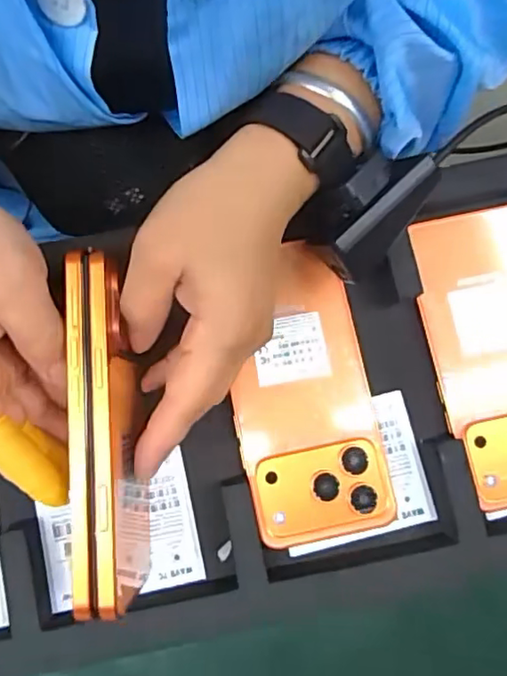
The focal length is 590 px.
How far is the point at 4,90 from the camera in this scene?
0.247 m

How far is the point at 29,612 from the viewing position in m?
0.295

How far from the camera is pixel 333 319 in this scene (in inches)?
13.17

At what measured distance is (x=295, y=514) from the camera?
1.056 feet

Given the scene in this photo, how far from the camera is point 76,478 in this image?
251 mm

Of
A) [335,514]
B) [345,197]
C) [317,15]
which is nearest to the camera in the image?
[317,15]

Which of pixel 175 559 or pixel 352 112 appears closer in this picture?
pixel 352 112

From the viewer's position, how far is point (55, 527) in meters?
0.320

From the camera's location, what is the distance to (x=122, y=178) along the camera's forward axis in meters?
0.339

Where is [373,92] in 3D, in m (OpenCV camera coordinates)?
(0.057, -0.120, 0.281)

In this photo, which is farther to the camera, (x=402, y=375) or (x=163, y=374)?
(x=402, y=375)

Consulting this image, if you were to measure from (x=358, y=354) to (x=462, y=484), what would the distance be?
0.086 m

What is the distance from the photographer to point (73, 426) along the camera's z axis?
0.253 metres

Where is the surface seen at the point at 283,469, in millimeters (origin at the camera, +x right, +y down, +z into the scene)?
(15, 70, 326)

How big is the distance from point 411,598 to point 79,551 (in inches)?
7.32

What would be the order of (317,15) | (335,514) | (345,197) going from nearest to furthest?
1. (317,15)
2. (345,197)
3. (335,514)

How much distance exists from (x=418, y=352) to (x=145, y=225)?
174mm

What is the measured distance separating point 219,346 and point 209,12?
0.137 meters

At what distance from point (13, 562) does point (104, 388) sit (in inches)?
4.70

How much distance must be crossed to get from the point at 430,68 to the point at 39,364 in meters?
0.227

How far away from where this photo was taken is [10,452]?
0.821 feet

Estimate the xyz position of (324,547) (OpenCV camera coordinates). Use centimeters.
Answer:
(3.7, 11.3, 32.9)
